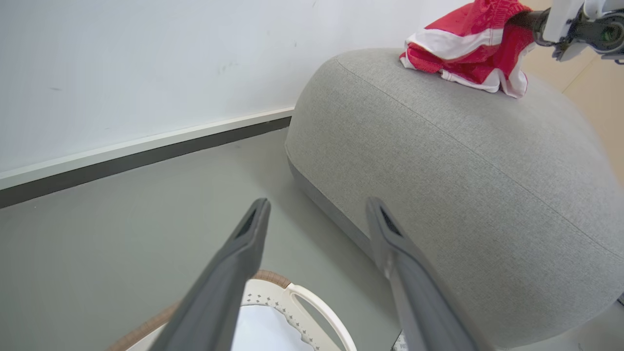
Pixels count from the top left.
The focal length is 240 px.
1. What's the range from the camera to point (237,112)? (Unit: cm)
61.8 centimetres
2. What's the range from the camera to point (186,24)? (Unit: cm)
40.6 centimetres
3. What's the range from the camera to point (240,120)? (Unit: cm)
63.2 centimetres
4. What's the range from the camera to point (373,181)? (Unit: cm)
38.2 centimetres
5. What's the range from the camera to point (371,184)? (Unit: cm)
38.7 centimetres
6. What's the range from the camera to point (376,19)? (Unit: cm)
74.2 centimetres
